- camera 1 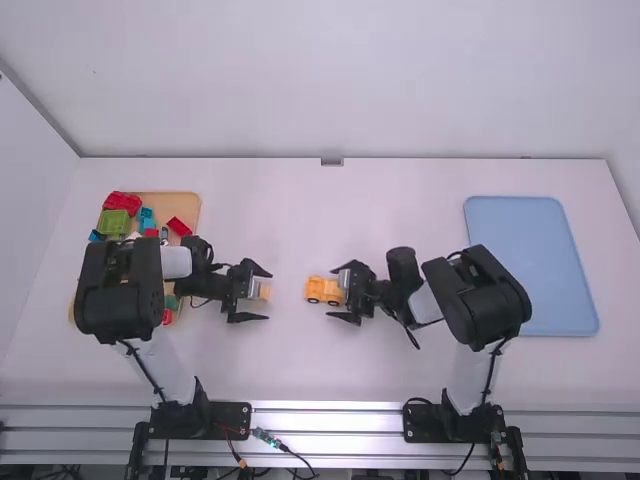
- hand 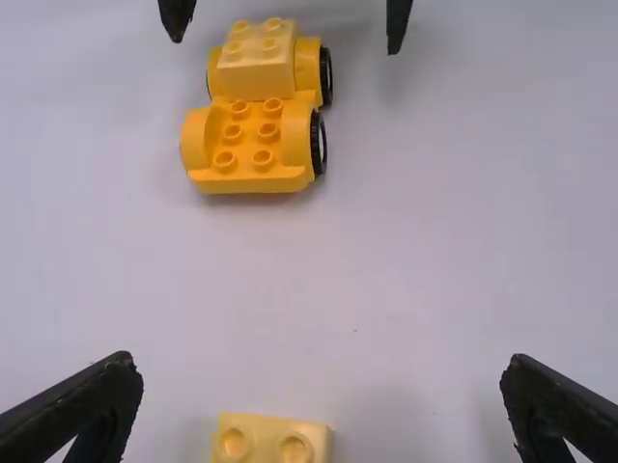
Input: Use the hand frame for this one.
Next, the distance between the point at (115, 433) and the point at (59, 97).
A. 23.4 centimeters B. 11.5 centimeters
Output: A.
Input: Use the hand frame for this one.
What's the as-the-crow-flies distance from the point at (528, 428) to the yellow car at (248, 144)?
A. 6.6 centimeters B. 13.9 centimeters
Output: B.
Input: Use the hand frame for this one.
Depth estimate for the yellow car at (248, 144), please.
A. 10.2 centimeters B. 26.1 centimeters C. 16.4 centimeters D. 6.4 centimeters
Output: C.
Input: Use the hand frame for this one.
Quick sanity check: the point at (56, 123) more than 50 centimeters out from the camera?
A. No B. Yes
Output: A.
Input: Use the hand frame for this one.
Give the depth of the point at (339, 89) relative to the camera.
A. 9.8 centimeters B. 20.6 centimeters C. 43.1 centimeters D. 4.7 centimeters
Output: B.
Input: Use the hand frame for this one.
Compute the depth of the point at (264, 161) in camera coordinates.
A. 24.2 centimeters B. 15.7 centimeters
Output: B.
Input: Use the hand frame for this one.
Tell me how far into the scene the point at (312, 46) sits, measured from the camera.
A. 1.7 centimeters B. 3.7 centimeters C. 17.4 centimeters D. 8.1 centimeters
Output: C.
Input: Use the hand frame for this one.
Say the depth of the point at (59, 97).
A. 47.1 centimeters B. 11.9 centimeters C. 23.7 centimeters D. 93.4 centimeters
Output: C.
